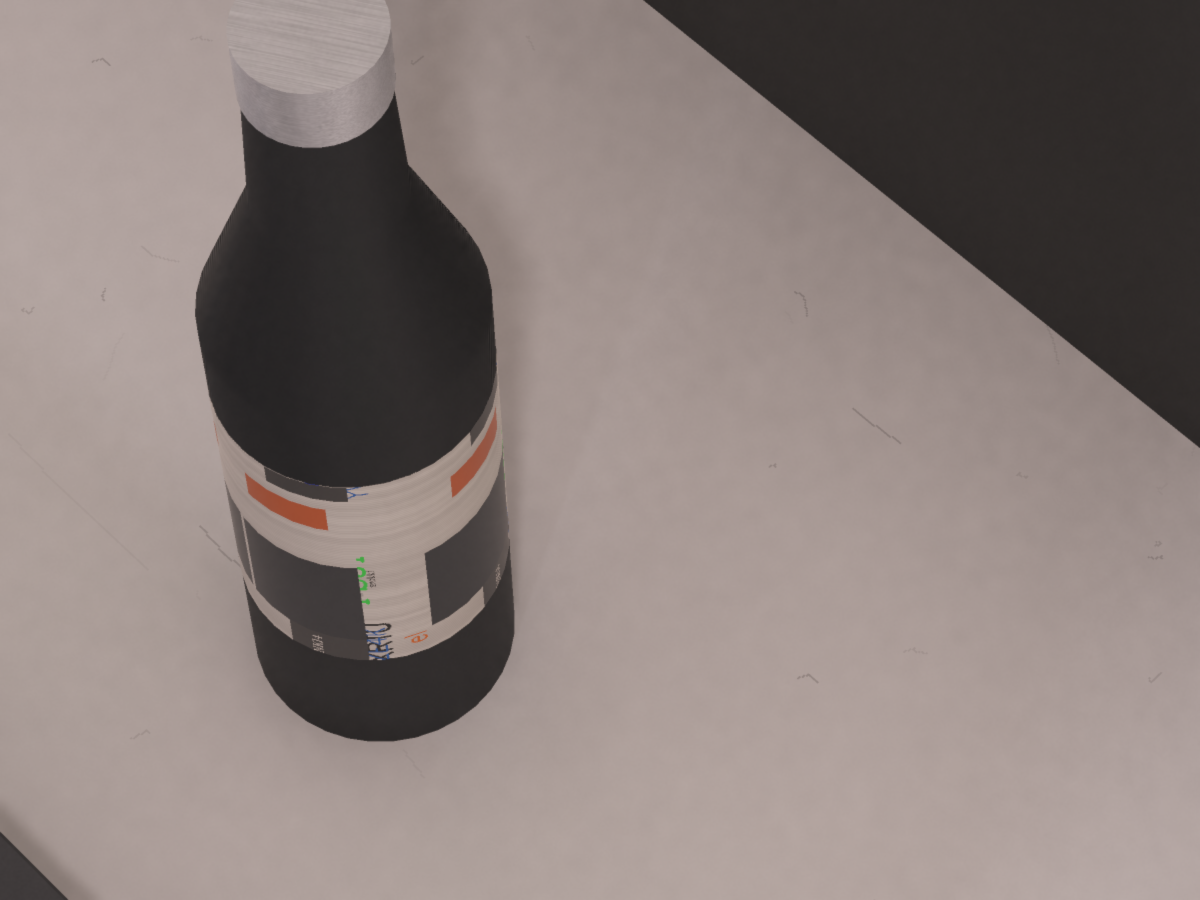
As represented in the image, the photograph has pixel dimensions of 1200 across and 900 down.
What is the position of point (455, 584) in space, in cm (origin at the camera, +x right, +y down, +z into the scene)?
(-3.1, 2.9, 89.1)

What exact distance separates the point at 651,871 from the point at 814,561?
87mm

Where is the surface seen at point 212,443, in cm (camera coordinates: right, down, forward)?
(-9.2, -0.2, 98.1)

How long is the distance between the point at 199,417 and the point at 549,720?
11.6cm

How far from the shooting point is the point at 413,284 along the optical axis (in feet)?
2.648

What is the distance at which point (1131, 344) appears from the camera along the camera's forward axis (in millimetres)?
969

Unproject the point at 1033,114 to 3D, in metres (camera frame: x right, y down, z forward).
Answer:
(0.098, -0.076, 0.934)

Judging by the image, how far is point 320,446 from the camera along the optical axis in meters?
0.828

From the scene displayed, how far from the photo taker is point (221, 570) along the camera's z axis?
96.3cm

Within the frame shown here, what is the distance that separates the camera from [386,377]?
815 mm

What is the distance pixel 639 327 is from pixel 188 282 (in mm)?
110

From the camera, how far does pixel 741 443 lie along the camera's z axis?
979 millimetres

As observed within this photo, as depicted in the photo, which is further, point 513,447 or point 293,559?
point 513,447

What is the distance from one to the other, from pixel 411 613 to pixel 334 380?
92 mm

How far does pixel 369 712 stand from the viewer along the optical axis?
36.52 inches

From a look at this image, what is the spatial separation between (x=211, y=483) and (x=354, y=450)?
0.153 metres

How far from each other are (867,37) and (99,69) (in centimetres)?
19.9

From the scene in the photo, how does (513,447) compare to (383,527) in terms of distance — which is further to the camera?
(513,447)

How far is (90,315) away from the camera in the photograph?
3.280ft

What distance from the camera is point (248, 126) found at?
77.1cm
